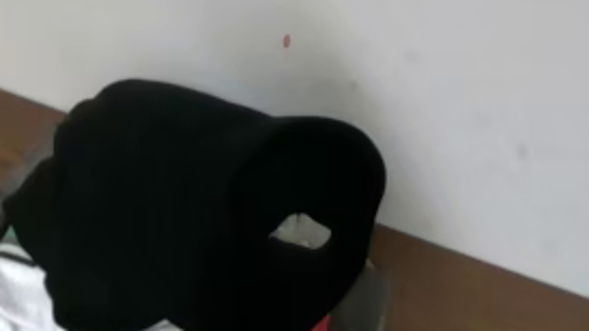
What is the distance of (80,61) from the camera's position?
59.0 cm

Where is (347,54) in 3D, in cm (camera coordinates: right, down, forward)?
(3.5, -7.8, 49.8)

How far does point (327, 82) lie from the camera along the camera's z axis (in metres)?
0.523

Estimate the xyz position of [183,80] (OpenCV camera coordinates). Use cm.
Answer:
(-9.2, -7.0, 56.5)

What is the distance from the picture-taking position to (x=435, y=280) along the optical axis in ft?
1.968

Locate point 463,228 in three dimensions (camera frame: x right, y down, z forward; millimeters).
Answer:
(136, 52, 600)

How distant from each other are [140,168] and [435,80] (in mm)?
208

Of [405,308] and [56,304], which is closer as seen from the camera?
[56,304]

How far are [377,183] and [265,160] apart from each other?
0.224ft

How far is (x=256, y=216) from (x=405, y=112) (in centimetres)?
14.9

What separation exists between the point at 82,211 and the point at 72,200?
0.010 metres

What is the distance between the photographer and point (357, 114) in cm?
54.0

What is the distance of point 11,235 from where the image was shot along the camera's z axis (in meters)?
0.454

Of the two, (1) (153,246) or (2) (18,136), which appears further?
(2) (18,136)

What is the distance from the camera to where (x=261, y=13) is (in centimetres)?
49.2

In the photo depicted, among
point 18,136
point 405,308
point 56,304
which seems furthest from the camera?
point 18,136

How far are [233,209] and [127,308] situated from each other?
8.8cm

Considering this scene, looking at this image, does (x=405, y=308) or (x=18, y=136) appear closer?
(x=405, y=308)

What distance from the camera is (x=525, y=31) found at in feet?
1.457

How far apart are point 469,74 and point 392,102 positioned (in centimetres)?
6.1

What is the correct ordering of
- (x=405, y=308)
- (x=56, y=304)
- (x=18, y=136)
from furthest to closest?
1. (x=18, y=136)
2. (x=405, y=308)
3. (x=56, y=304)

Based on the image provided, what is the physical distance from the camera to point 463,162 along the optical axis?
1.781 feet

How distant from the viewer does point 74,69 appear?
599 millimetres
